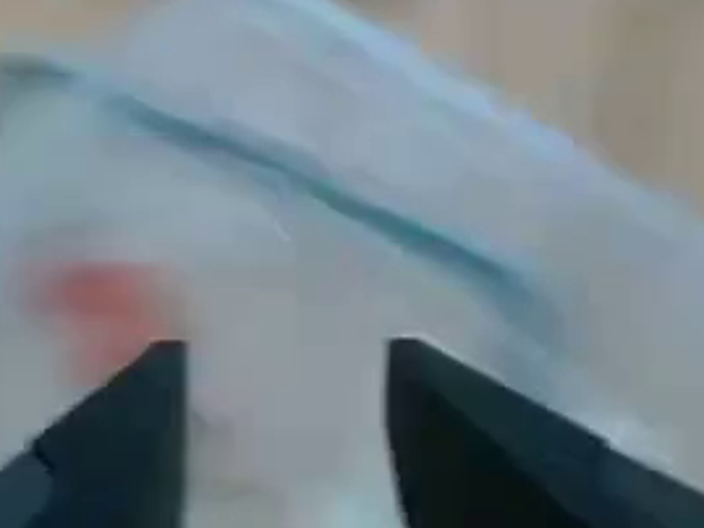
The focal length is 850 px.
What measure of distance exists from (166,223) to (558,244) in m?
0.126

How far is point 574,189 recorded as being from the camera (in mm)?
288

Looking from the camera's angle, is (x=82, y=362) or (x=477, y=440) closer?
(x=477, y=440)

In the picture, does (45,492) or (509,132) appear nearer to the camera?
(45,492)

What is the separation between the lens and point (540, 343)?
0.887 ft

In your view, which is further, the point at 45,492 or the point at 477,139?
the point at 477,139

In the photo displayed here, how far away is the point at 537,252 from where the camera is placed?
0.918ft

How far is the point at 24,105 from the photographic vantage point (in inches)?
11.13

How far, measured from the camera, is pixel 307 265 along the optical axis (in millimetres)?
274

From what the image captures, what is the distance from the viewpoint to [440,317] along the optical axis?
270 mm

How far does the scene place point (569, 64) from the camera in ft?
0.997

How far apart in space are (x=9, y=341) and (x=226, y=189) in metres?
0.086

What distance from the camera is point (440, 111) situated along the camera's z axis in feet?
0.958

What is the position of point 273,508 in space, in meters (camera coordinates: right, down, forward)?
(-0.024, 0.072, 0.253)

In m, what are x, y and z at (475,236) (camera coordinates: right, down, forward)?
(0.038, -0.009, 0.280)

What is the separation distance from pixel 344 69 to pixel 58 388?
143 millimetres

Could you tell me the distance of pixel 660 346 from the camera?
0.902ft

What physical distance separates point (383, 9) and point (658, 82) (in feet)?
0.317

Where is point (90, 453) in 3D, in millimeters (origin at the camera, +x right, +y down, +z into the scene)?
(-22, 16, 70)

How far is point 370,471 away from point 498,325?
0.060 meters

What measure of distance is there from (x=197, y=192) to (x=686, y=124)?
0.542 ft
